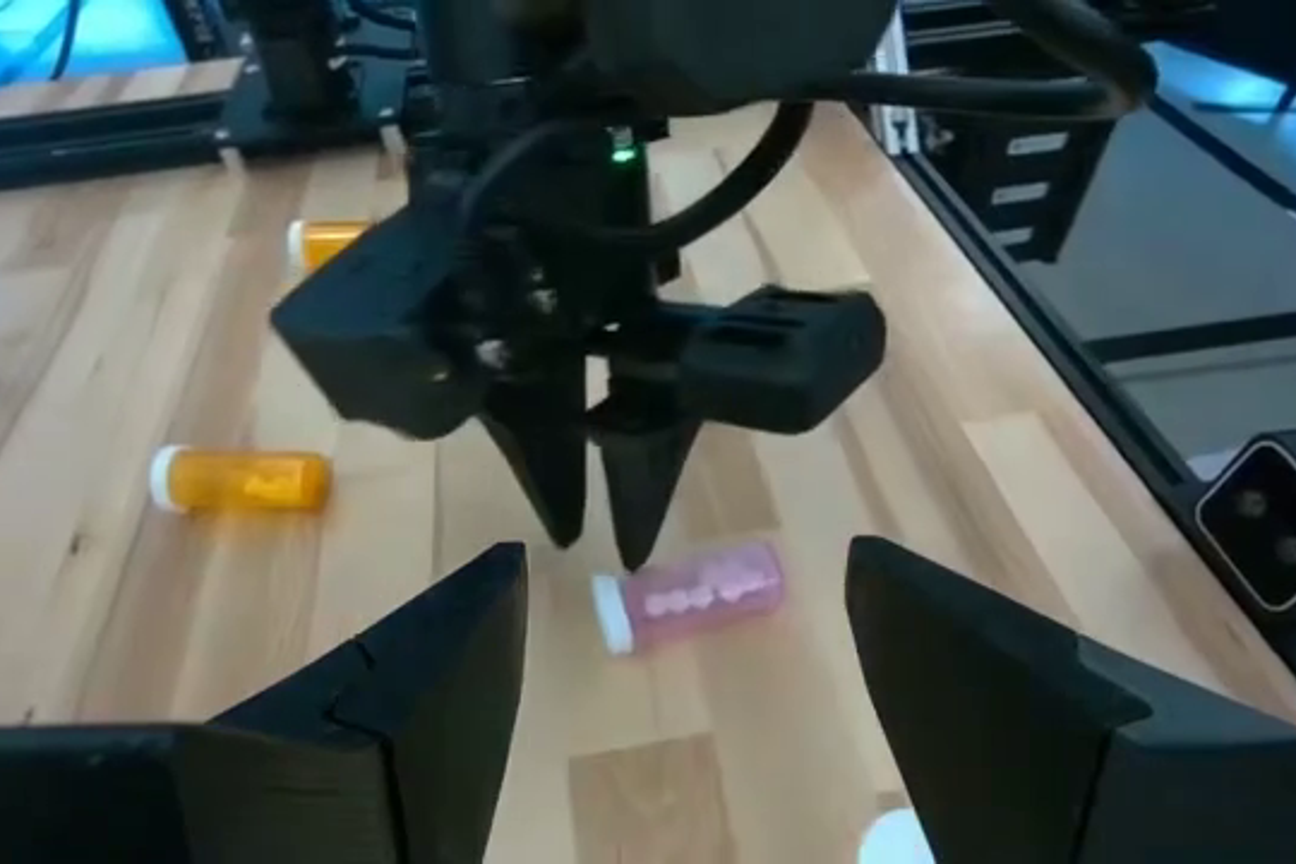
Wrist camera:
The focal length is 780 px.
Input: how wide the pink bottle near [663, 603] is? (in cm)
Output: Somewhere near 2.5cm.
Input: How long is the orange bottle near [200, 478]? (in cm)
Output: Approximately 6.8cm.
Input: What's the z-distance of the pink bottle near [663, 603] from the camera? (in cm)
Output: About 27.6cm from the camera.
